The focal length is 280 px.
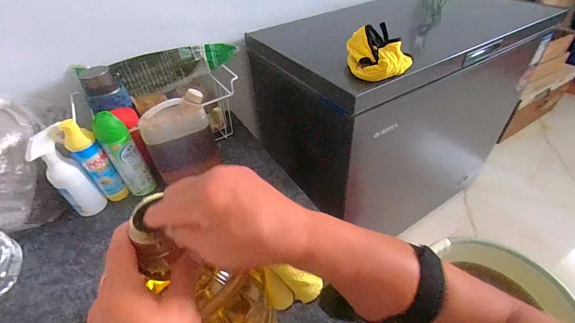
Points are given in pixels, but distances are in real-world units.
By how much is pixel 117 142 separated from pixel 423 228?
160.3 centimetres

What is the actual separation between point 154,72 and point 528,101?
2278 millimetres

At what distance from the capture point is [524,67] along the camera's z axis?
49.57 inches

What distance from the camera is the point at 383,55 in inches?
24.52

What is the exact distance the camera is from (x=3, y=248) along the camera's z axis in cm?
58.1

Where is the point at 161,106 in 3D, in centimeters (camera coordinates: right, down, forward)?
(-29.6, -12.9, 66.8)

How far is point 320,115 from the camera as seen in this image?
77.0cm

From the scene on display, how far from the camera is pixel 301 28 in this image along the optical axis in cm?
122.4

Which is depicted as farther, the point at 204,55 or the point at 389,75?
the point at 204,55

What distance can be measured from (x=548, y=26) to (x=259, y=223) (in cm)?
152.4

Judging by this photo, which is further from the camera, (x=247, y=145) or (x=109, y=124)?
(x=247, y=145)

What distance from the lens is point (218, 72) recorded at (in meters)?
0.915

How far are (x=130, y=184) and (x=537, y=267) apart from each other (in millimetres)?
1119

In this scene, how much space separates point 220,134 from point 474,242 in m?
0.838

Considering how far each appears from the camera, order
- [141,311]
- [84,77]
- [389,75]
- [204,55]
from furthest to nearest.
[204,55] → [84,77] → [389,75] → [141,311]

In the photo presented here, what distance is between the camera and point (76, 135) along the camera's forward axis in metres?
0.613

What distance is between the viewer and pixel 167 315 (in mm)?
187

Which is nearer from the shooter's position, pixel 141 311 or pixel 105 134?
pixel 141 311

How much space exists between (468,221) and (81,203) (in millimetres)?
1570

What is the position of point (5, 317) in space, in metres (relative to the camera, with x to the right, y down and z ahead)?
(-0.542, 0.299, 0.545)

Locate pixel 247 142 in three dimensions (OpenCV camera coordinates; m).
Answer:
(-0.126, -0.061, 0.903)

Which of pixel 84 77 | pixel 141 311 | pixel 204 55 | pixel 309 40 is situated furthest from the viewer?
pixel 309 40

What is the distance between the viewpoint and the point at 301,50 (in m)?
1.257
